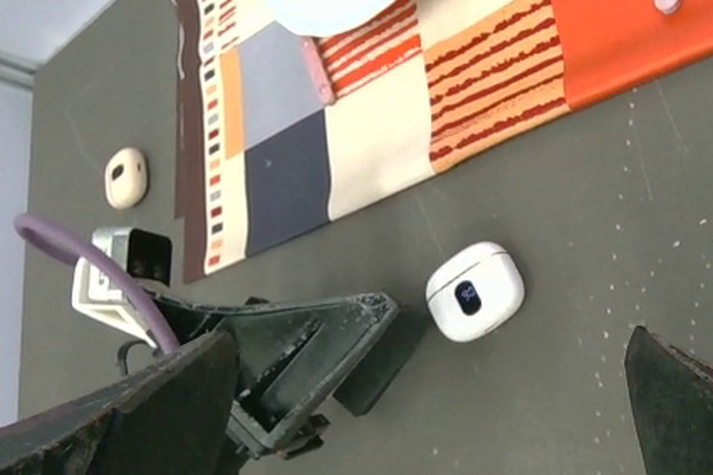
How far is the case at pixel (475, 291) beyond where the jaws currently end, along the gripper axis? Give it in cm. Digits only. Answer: 12.9
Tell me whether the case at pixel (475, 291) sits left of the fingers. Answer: No
